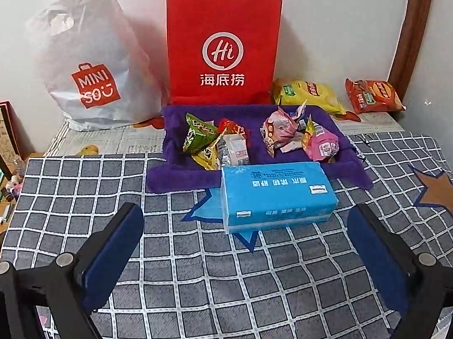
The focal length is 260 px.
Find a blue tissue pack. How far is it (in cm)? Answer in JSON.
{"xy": [276, 196], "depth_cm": 33.3}
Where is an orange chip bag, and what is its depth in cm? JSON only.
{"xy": [374, 94], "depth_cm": 68.3}
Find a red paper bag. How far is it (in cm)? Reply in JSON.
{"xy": [223, 49], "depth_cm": 50.8}
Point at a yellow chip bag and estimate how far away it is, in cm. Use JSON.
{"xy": [308, 94], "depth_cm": 63.2}
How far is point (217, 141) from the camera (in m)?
0.418
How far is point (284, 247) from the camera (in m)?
0.326
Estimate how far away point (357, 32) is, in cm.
65.2
